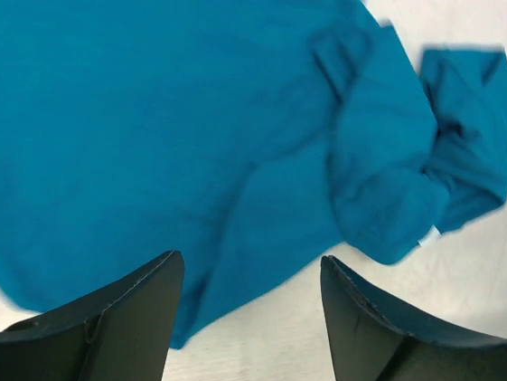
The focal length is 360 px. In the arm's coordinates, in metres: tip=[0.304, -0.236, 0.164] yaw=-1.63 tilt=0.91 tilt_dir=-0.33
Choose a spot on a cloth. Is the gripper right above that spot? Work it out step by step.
Cloth: at (247, 136)
Where the gripper would land: (200, 238)
Error right in the image: about 0.036 m
Error up in the image: about 0.083 m
Image right, in the arm's axes = (cos(yaw), sin(yaw)) = (cos(-1.63), sin(-1.63)) = (-0.059, -0.998)
Image up, in the arm's axes = (-sin(yaw), cos(yaw)) = (0.998, -0.059)
Move = error right * image right + error up * image up = 0.036 * (-0.059, -0.998) + 0.083 * (0.998, -0.059) = (0.081, -0.041) m
Target = tip + move = (0.304, -0.236) + (0.081, -0.041) = (0.385, -0.277) m
Distance to move = sqrt(0.081^2 + (-0.041)^2) = 0.091 m
Lined up (within 0.02 m)? 0.091 >= 0.02, so no
